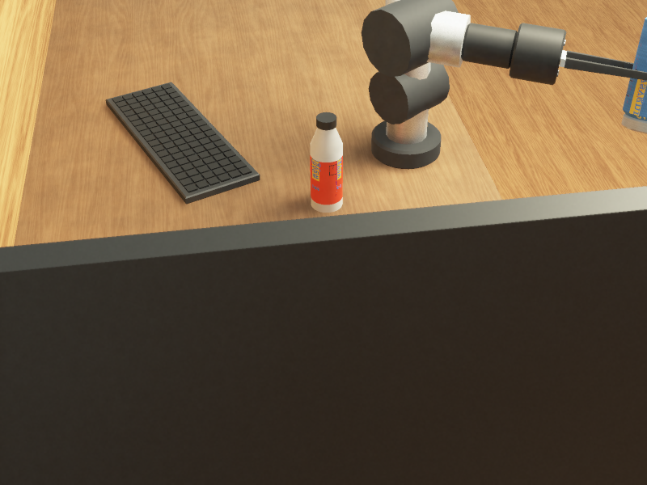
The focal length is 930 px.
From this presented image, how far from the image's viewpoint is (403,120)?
1.478 meters

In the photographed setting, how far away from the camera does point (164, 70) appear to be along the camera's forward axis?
1807mm

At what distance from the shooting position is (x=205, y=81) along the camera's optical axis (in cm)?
177.3

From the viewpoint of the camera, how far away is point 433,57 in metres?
1.192

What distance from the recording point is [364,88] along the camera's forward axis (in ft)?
5.737

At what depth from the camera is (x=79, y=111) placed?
66.44 inches

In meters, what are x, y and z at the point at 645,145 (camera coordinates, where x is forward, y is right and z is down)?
(2.792, 0.963, -0.291)

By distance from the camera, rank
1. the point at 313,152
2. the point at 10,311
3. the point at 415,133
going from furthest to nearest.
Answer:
the point at 415,133
the point at 313,152
the point at 10,311

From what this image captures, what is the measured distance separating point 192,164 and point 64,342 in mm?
1059

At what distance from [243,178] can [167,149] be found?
0.158m

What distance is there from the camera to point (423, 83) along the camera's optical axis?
146.4 centimetres

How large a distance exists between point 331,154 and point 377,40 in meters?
0.230

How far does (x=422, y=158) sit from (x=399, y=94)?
124 millimetres

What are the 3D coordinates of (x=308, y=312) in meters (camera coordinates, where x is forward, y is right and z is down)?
(0.497, -0.008, 0.037)

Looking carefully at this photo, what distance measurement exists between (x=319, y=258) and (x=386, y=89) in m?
1.034

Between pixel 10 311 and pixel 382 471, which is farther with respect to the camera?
pixel 382 471

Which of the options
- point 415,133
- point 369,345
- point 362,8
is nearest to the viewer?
point 369,345

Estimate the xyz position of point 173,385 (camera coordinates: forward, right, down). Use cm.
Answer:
(51.5, -8.3, 7.9)

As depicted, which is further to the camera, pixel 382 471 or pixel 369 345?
pixel 382 471

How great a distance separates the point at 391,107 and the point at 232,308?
3.402 ft

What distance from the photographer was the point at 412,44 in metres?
1.159

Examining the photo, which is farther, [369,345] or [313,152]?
[313,152]

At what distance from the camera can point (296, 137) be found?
161.5 cm
